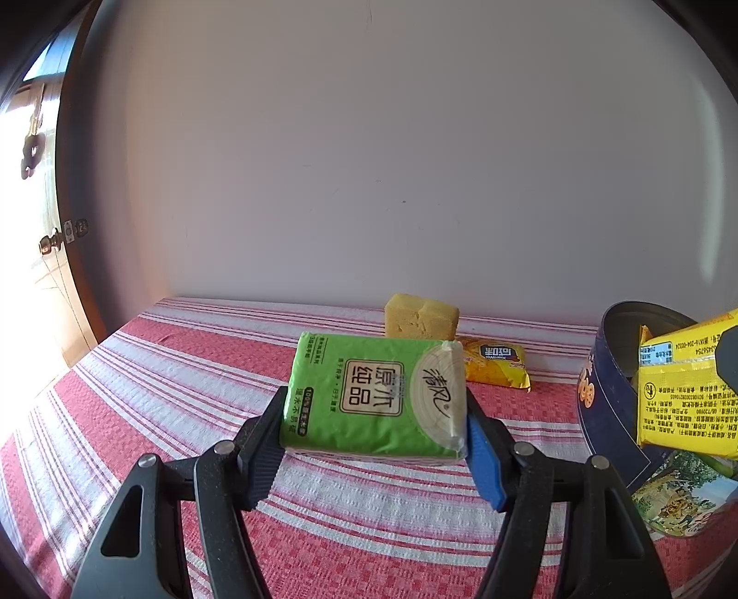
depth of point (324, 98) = 27.5 cm.
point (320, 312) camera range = 39.0 cm.
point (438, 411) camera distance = 8.9 cm.
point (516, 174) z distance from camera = 27.1 cm.
